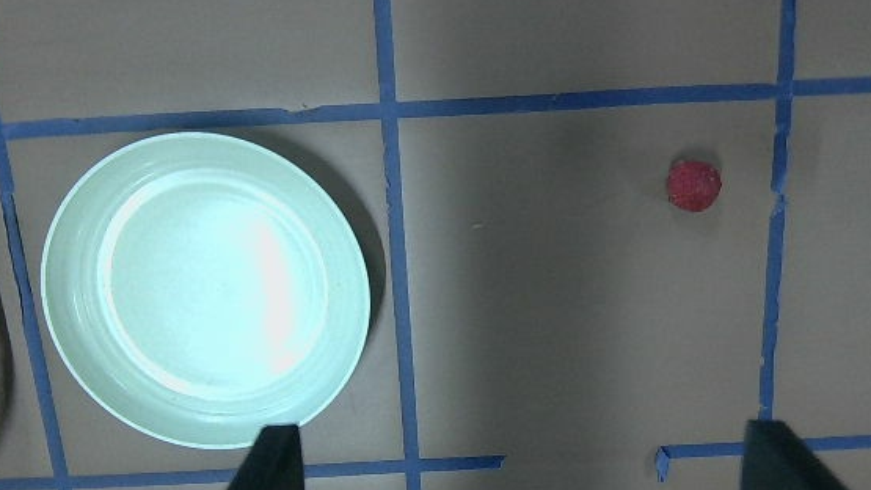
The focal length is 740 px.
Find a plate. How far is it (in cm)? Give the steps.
Pixel: (206, 275)
Opposite edges: (87, 173), (322, 408)
Size in pixels = √((322 − 87)² + (408 − 173)²) = 332 px
Physical size ≈ 20.0 cm
Distance = focal length × physical size / size in pixels = 740 × 20.0 / 332 = 44.6 cm
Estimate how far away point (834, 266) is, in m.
0.472
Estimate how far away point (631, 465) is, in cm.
50.6
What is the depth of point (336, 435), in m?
0.497
